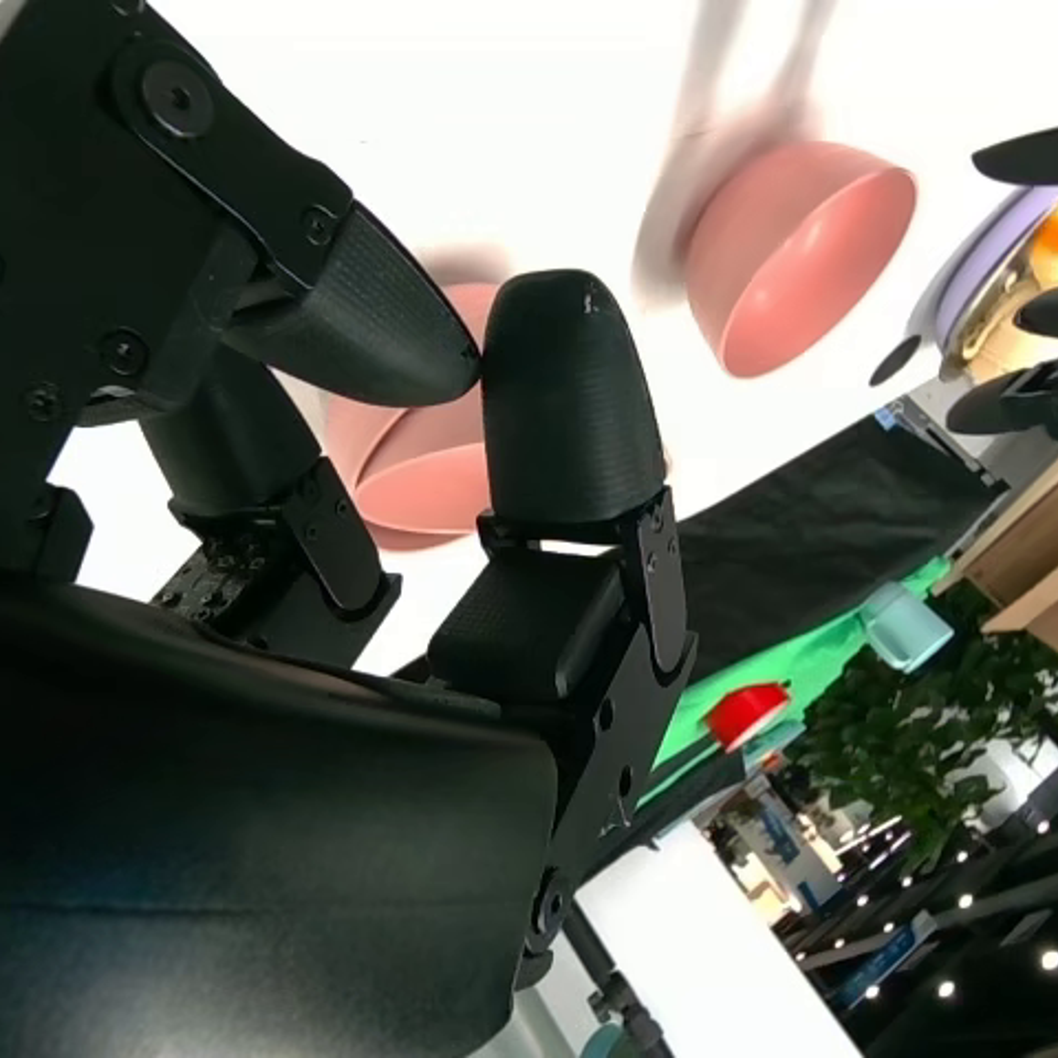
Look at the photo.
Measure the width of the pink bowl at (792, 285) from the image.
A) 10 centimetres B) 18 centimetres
A) 10 centimetres
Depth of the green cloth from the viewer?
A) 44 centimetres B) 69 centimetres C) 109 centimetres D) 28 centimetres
C) 109 centimetres
